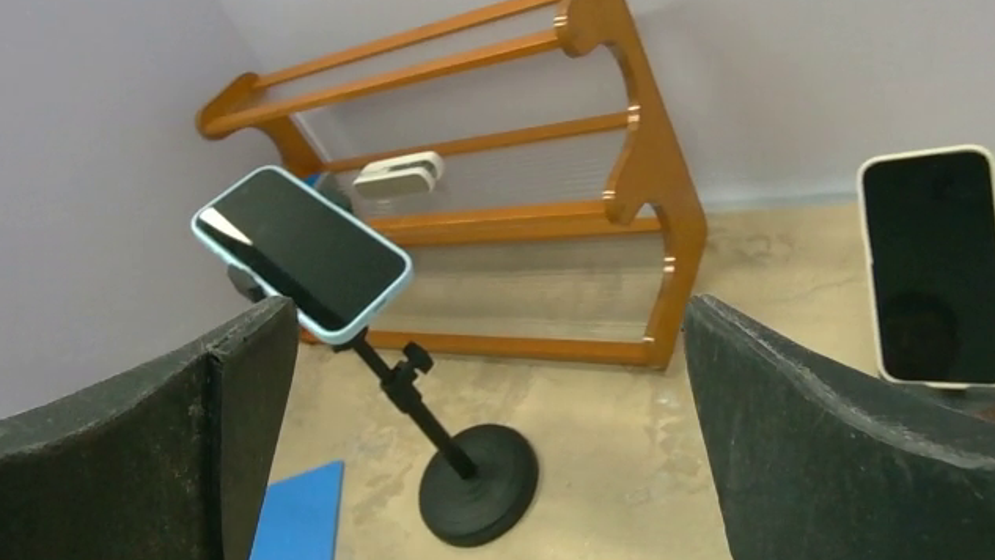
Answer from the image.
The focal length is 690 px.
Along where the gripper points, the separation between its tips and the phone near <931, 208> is 0.193 m.
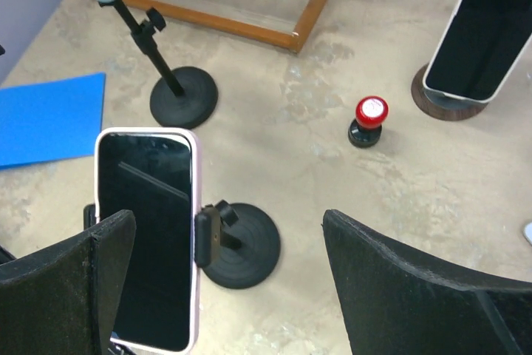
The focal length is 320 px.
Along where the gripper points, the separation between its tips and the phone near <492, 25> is 0.239 m.
